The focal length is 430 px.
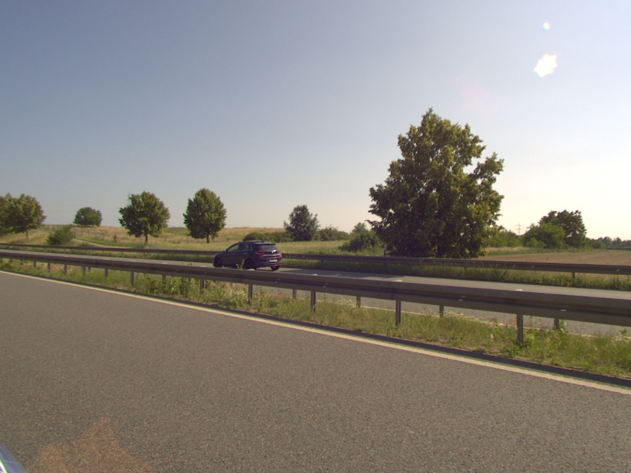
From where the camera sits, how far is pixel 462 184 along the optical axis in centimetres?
2075

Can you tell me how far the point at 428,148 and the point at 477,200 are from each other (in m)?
3.74

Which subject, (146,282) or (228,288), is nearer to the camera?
(228,288)

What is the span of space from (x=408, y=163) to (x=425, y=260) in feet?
16.1

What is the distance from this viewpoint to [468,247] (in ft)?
72.1

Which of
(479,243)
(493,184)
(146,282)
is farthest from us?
(493,184)

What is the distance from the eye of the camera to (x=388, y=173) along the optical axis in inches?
958

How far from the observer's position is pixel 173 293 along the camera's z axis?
11.0 meters

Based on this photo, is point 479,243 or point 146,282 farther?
point 479,243

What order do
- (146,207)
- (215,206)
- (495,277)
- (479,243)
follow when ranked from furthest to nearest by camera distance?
(215,206) → (146,207) → (479,243) → (495,277)

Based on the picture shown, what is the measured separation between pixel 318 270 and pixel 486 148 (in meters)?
11.1

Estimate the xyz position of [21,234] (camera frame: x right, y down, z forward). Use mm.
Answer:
(-47322, -407, 72292)

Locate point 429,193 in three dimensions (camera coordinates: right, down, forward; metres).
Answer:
(5.65, -2.07, 21.31)

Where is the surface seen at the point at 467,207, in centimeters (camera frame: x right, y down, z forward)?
(726, -134, 2036)

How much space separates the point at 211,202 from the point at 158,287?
57.8 metres

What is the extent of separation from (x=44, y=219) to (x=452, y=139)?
7427 cm

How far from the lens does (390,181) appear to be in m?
24.8

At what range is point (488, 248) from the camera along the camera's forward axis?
2138 centimetres

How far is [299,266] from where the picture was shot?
19669 millimetres

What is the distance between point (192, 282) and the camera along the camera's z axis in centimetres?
1184

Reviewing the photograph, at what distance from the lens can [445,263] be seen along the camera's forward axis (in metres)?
18.2

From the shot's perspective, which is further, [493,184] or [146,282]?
[493,184]

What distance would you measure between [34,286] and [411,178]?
54.8ft
